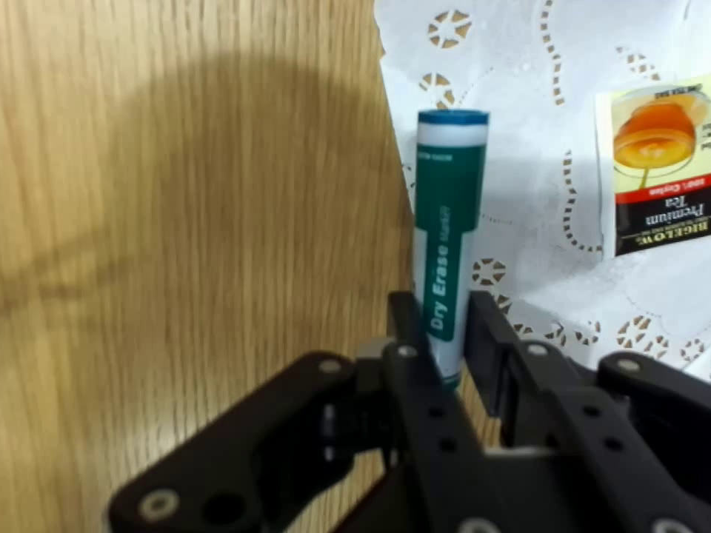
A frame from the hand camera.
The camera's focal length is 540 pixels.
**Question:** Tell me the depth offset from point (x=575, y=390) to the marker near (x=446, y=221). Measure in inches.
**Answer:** 1.4 inches.

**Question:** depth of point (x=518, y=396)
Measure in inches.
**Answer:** 4.7 inches.

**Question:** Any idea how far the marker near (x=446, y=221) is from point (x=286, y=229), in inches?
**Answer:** 2.7 inches.

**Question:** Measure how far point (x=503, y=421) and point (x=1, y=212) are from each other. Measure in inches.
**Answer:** 6.6 inches.

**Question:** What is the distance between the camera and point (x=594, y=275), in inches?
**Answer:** 8.1 inches.

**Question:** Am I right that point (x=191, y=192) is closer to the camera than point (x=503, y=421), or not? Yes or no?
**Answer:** No.

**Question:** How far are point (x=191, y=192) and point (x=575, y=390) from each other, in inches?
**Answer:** 5.2 inches.

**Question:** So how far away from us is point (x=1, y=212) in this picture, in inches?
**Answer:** 6.9 inches.

